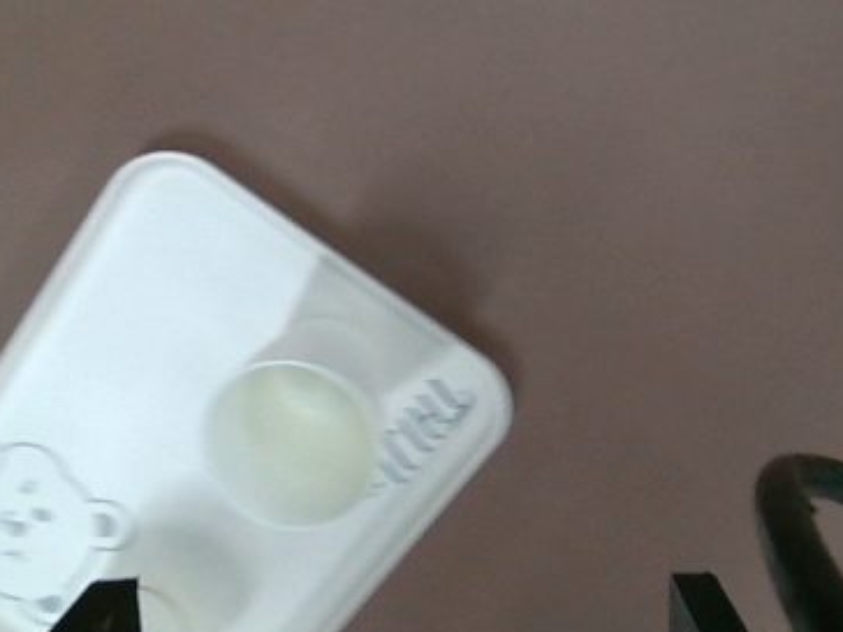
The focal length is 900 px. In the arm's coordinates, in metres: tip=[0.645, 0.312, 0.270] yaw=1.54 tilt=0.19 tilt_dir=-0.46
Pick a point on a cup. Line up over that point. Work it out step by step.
Cup: at (297, 431)
Spot straight below the gripper: (479, 226)
Offset right in the picture ≈ -0.076 m
Offset up in the picture ≈ -0.075 m
Picture right, in the arm's axes = (cos(yaw), sin(yaw)) = (cos(1.54), sin(1.54)) = (0.031, 1.000)
Picture up, in the arm's axes = (-sin(yaw), cos(yaw)) = (-1.000, 0.031)
Move = offset right × picture right + offset up × picture up = -0.076 × (0.031, 1.000) + (-0.075) × (-1.000, 0.031) = (0.073, -0.078) m
Goal = tip + move = (0.645, 0.312) + (0.073, -0.078) = (0.718, 0.234) m
Length of the move = √(0.073² + (-0.078)²) = 0.107 m
Lined up already (within 0.02 m)? 0.107 ≥ 0.02, so no
